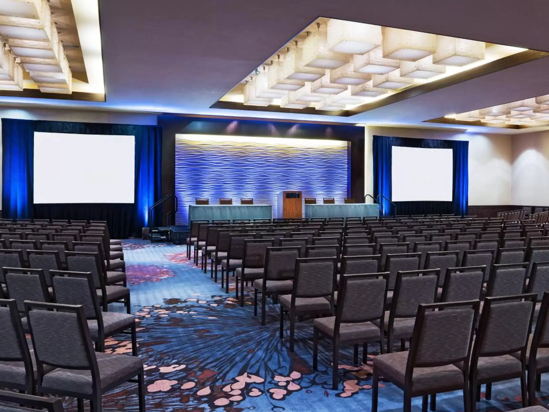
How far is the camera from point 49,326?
2.62 metres

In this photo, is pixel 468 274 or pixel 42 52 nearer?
pixel 468 274

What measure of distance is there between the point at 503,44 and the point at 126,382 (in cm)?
641

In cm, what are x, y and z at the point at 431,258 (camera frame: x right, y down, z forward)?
(151, 51, 454)

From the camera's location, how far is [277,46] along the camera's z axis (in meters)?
7.19

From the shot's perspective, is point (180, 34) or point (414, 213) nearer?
point (180, 34)

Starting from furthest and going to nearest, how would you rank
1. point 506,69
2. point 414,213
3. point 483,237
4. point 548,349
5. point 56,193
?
1. point 414,213
2. point 56,193
3. point 506,69
4. point 483,237
5. point 548,349

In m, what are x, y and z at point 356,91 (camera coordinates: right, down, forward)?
(1.86, -2.57, 10.66)

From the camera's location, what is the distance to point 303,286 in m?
4.24

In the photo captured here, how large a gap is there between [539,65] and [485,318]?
6.90 m

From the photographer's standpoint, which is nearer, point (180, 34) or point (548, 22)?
point (548, 22)

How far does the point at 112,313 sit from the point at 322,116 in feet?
38.1

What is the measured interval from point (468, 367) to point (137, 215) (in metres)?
13.1

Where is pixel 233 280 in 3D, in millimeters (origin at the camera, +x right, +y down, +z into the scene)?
(-620, 1154, 7607)

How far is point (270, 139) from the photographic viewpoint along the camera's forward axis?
16.2 metres

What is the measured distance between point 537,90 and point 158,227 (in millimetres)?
10656

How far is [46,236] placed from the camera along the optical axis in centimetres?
665

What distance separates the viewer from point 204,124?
15057mm

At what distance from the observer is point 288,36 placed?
673cm

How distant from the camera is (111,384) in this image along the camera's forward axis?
9.06 feet

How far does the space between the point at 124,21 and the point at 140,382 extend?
15.9 feet

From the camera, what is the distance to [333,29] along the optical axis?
22.4 ft

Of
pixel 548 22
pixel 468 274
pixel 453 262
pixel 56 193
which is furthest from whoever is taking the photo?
pixel 56 193
